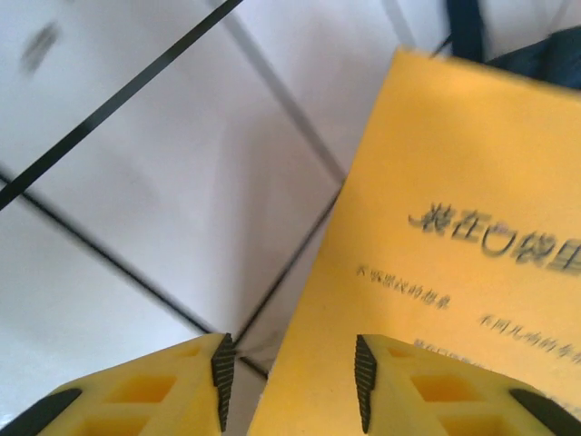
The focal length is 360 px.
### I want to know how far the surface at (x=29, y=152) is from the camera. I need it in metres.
Roughly 0.108 metres.

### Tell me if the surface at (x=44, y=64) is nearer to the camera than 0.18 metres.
Yes.

